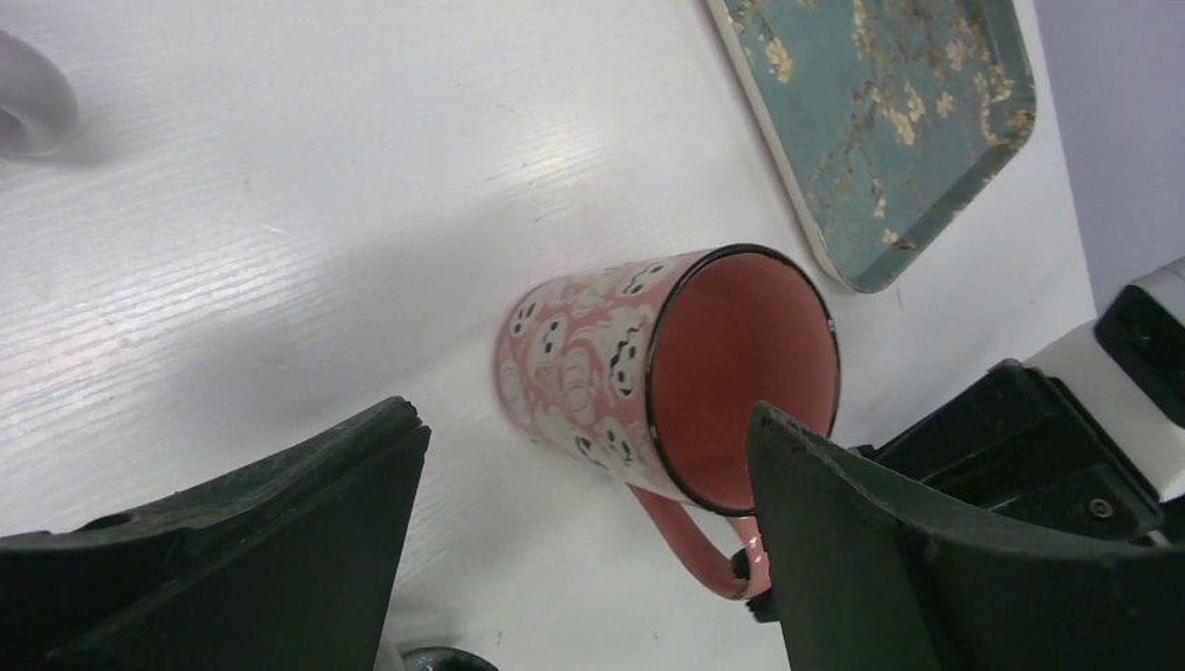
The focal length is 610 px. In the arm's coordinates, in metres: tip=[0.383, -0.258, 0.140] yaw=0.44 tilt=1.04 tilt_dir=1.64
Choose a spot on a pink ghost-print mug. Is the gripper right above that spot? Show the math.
Pink ghost-print mug: pixel (647, 345)
Spot straight below the gripper: (435, 392)
Offset right in the image: about 0.026 m
Offset up in the image: about 0.016 m
Image right, in the arm's axes = (cos(yaw), sin(yaw)) = (cos(0.44), sin(0.44)) = (0.905, 0.426)
Image up, in the arm's axes = (-sin(yaw), cos(yaw)) = (-0.426, 0.905)
Move = offset right * image right + offset up * image up = 0.026 * (0.905, 0.426) + 0.016 * (-0.426, 0.905) = (0.017, 0.026) m
New position = tip + move = (0.383, -0.258) + (0.017, 0.026) = (0.400, -0.232) m
Distance to move = sqrt(0.017^2 + 0.026^2) = 0.031 m
Lined up (within 0.02 m)? 0.031 >= 0.02, so no
